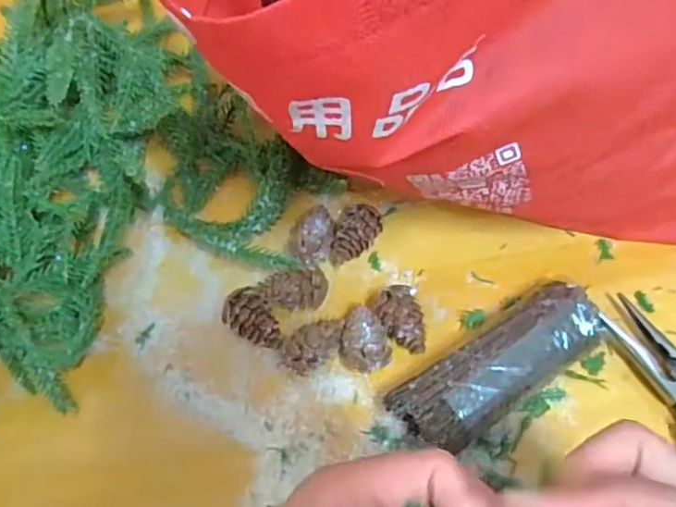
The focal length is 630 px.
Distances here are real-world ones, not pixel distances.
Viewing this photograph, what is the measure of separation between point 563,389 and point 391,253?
0.11 metres

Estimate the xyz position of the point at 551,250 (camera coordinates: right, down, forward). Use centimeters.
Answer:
(11.7, -0.2, 34.3)

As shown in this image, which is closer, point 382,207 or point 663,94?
point 663,94

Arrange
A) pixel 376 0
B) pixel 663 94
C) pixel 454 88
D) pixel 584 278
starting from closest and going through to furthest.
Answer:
pixel 376 0 < pixel 454 88 < pixel 663 94 < pixel 584 278

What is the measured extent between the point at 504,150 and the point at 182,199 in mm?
196

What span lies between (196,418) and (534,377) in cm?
16.4

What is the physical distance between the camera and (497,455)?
29.1cm

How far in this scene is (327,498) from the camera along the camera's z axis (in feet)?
0.63

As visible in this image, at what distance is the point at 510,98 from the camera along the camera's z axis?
0.804 feet

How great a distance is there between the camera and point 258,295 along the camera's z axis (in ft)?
1.06

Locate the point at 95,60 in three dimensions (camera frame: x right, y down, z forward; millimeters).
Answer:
(-137, -109, 358)

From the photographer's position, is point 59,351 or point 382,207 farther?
point 382,207

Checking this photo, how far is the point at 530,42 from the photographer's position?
235mm

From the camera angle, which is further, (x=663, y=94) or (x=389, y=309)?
(x=389, y=309)

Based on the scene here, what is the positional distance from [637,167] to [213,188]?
229 mm

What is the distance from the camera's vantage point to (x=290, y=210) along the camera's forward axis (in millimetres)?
363

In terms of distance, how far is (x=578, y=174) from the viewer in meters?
0.29

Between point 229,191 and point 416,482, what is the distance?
0.736 ft

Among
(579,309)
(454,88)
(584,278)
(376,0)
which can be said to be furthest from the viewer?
(584,278)

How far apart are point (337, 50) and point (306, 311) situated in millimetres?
181

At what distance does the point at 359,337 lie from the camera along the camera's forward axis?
1.002ft

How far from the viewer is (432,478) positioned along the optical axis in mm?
193

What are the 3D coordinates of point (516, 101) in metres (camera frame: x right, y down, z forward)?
(0.070, -0.060, 0.247)
